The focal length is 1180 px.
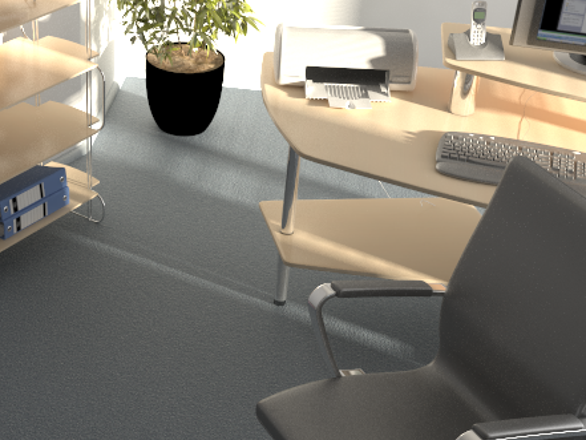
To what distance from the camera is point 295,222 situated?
3873 mm

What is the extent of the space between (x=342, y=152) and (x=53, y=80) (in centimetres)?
107

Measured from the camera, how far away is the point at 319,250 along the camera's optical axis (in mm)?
3736

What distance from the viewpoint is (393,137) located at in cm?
344

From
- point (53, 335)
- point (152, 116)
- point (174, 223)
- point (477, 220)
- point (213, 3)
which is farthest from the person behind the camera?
point (152, 116)

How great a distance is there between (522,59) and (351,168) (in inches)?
28.2

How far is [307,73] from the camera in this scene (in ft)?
12.2

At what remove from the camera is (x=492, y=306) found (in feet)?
8.78

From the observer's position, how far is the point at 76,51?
404 cm

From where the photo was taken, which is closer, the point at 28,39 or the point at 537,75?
the point at 537,75

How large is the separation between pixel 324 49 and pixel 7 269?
4.32ft

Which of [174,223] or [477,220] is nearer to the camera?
[477,220]

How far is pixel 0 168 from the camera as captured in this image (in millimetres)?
3805

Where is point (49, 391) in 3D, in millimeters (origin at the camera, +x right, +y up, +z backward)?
(-723, -509, -3449)

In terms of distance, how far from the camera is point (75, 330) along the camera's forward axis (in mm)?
3722

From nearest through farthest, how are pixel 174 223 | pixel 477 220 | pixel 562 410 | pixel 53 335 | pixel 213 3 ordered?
1. pixel 562 410
2. pixel 53 335
3. pixel 477 220
4. pixel 174 223
5. pixel 213 3

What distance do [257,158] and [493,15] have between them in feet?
4.06

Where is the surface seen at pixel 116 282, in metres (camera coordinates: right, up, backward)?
(-0.60, -0.21, -3.98)

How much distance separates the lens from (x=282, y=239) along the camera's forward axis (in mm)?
3772

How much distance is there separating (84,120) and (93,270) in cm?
54

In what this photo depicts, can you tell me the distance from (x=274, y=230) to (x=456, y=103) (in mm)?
704

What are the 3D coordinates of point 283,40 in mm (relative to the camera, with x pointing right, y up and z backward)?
(-30, 546, -3643)

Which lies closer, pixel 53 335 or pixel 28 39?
pixel 53 335
